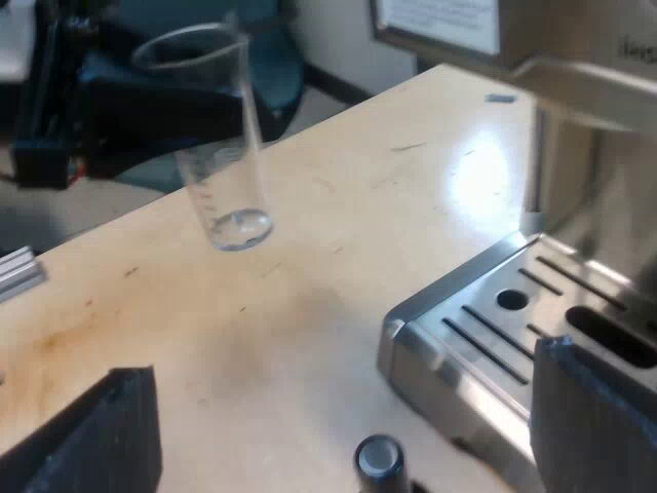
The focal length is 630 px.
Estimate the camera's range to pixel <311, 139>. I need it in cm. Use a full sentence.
Seen from the camera, pixel <311, 139> lies at a depth of 70.4cm.

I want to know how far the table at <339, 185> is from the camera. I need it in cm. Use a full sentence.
The table at <339, 185> appears at a camera distance of 62.1cm.

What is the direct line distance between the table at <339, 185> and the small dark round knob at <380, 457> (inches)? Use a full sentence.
Taking depth into account, the table at <339, 185> and the small dark round knob at <380, 457> are 14.3in apart.

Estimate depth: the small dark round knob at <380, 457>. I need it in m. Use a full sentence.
Measured from the camera, the small dark round knob at <380, 457> is 0.299m away.

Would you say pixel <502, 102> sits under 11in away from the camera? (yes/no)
No.

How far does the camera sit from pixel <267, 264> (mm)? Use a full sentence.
Pixel <267, 264> lies at roughly 544mm from the camera.

